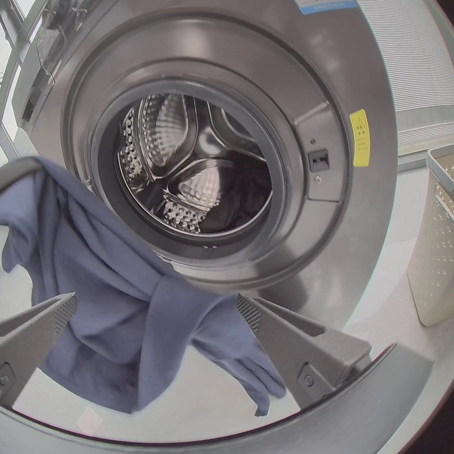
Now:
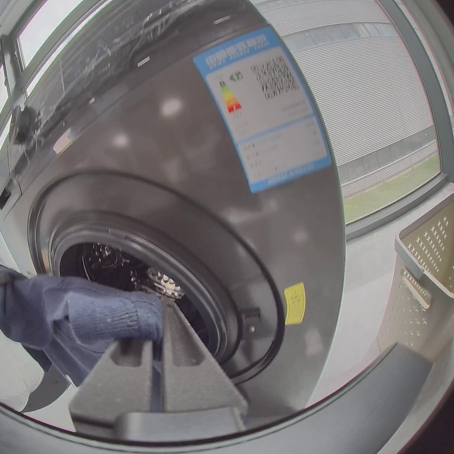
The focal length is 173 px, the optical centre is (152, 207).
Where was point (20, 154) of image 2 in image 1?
[55, 37]
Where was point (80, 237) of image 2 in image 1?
[127, 98]
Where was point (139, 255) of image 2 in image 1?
[197, 93]
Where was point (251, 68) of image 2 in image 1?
out of view
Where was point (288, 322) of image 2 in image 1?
[356, 164]
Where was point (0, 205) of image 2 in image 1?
[27, 117]
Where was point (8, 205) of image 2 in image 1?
[36, 110]
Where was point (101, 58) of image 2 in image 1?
out of view
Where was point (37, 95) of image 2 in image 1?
out of view
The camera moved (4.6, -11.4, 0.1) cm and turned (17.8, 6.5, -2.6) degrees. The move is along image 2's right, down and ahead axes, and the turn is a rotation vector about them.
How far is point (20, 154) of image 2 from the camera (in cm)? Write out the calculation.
Match in image 1: (55, 37)
Lens distortion: too large to triangulate
Estimated depth ≈ 21.2 cm
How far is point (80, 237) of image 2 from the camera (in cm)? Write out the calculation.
Match in image 1: (127, 98)
Lens distortion: too large to triangulate
Estimated depth ≈ 22.0 cm
